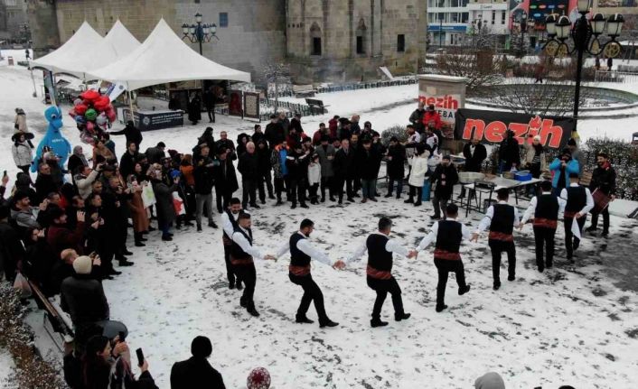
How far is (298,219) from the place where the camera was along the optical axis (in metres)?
12.0

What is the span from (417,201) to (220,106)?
14169 millimetres

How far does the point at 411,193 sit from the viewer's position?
12.9 metres

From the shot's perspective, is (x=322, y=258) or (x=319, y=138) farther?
(x=319, y=138)

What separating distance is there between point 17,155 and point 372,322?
9.84 meters

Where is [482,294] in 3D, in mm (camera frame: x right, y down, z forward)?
(2505, 1540, 8680)

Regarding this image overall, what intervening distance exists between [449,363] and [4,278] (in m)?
6.51

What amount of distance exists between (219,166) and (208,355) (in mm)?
7209

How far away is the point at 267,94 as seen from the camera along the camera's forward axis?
3116cm

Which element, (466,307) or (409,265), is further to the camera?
(409,265)

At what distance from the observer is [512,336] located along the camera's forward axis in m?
7.52

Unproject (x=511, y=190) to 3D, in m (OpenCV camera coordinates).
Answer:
(4.59, -0.09, 13.46)

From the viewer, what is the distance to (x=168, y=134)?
67.9 ft

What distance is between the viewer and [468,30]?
244 feet

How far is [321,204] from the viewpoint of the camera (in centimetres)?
1301

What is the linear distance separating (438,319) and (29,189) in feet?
24.2

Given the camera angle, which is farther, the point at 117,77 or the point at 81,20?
the point at 81,20

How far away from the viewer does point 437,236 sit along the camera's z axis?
788cm

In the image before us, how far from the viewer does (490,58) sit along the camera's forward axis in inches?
1073

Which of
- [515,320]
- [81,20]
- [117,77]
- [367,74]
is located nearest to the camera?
[515,320]

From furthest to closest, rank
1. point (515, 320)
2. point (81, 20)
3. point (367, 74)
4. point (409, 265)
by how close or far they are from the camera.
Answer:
point (81, 20) → point (367, 74) → point (409, 265) → point (515, 320)

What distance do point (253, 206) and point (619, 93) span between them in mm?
24569

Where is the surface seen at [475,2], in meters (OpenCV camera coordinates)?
(21.57, -26.48, 77.75)
